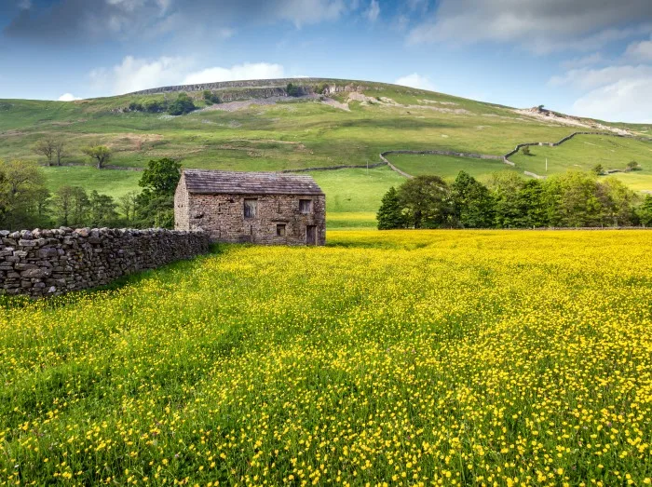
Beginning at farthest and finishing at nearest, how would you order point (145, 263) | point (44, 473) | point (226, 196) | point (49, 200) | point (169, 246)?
point (49, 200) > point (226, 196) > point (169, 246) > point (145, 263) > point (44, 473)

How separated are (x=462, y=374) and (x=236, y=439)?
4.03 meters

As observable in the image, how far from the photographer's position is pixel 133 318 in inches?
403

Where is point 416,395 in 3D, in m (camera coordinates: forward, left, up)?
(5.66, -1.40, -2.34)

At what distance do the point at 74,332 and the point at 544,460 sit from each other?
9.66 m

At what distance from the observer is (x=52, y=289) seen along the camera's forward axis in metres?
12.3

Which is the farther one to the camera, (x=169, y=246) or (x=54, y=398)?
(x=169, y=246)

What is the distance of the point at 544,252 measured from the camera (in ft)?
86.0

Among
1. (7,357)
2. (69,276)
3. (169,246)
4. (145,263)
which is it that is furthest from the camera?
(169,246)

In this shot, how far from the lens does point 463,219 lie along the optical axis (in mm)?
79625

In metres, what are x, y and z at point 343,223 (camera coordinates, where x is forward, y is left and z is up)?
(78.00, -3.66, 4.35)

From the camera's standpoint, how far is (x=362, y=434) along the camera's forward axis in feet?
15.5

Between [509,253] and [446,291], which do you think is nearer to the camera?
[446,291]

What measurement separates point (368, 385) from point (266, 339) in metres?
3.29

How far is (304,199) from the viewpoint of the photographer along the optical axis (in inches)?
1604

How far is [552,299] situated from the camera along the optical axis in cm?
1147

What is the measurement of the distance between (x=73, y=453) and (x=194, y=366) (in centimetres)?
285

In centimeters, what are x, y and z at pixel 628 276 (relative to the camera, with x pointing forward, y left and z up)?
(1543, -1270, -137)

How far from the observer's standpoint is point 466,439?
4809 millimetres

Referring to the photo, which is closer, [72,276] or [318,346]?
[318,346]

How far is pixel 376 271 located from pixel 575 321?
9.72 m

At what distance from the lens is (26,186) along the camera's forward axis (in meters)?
59.0

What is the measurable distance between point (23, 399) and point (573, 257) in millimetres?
26719
